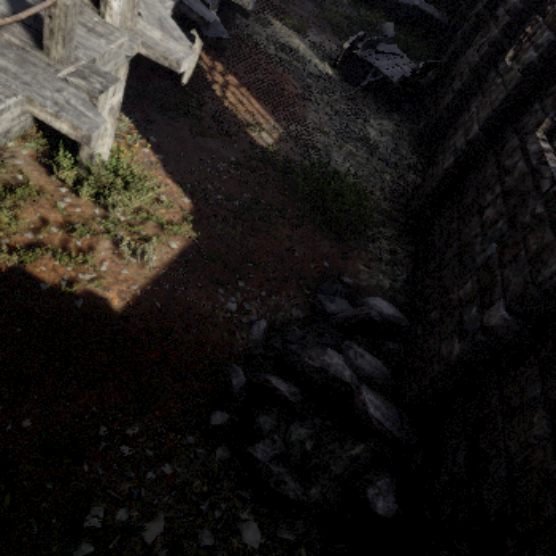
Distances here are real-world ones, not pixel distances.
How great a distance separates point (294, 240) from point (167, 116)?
10.9ft

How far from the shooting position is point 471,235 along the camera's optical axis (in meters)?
7.52

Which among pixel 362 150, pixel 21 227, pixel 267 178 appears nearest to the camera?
pixel 21 227

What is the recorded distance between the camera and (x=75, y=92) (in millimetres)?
4630

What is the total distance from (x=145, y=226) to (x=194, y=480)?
3639mm

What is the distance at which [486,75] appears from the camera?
40.8 feet

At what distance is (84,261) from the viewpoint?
20.1 feet

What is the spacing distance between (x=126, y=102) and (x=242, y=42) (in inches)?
221

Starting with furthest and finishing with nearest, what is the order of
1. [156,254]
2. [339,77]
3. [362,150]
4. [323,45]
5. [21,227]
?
1. [323,45]
2. [339,77]
3. [362,150]
4. [156,254]
5. [21,227]

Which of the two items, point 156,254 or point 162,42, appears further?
point 156,254

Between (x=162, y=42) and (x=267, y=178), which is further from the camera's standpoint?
(x=267, y=178)

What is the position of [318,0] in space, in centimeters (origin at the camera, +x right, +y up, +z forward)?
(154, 1035, 2024)

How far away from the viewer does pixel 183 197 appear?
7850 mm

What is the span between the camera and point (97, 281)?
19.7 feet

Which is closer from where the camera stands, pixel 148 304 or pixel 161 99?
pixel 148 304

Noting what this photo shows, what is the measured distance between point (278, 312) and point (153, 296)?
1714 millimetres

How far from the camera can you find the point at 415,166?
497 inches

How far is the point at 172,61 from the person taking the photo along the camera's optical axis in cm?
599

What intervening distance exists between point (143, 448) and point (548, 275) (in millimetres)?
4017

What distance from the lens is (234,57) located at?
12596 mm

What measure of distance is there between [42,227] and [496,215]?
5911 mm

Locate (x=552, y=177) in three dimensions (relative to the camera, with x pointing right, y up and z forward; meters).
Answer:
(3.38, 1.22, 6.34)

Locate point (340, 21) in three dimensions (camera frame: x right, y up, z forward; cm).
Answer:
(223, 901, 1895)
